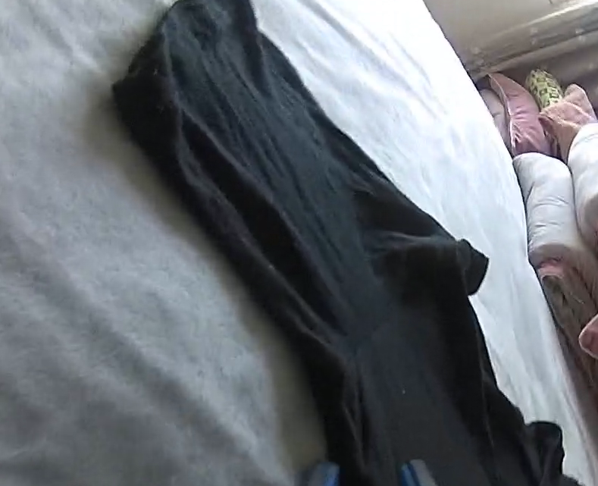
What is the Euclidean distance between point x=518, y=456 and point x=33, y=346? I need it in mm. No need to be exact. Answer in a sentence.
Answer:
Going straight from point x=518, y=456 to point x=33, y=346 covers 316 mm.
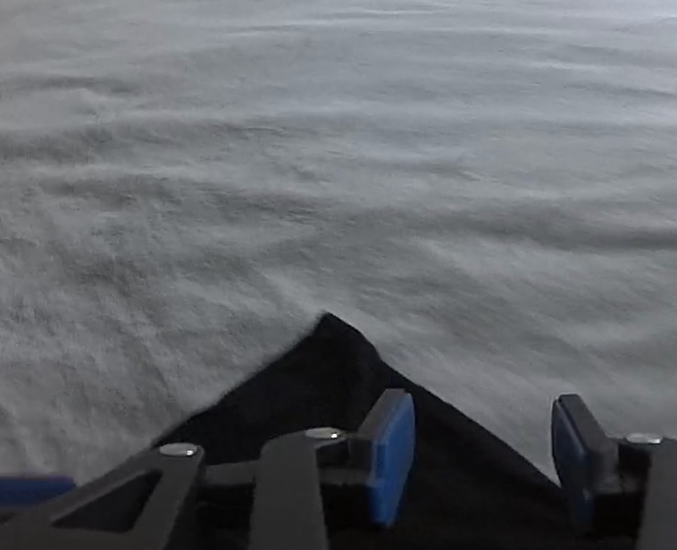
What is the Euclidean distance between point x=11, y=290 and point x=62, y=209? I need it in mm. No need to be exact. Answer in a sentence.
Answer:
Going straight from point x=11, y=290 to point x=62, y=209 covers 57 mm.
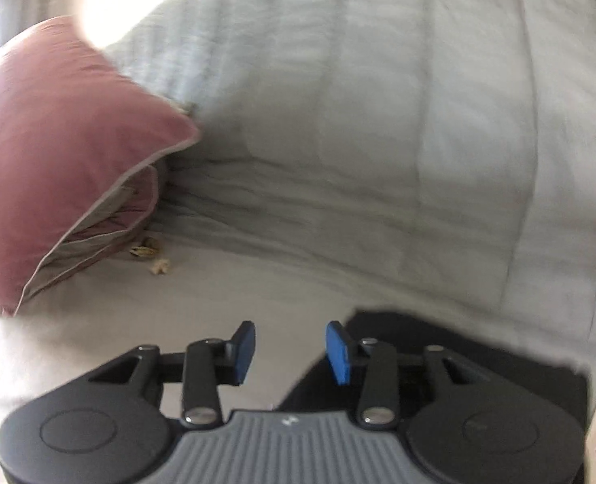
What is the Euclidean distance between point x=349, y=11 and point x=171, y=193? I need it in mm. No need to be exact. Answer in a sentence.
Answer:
Going straight from point x=349, y=11 to point x=171, y=193 covers 510 mm.
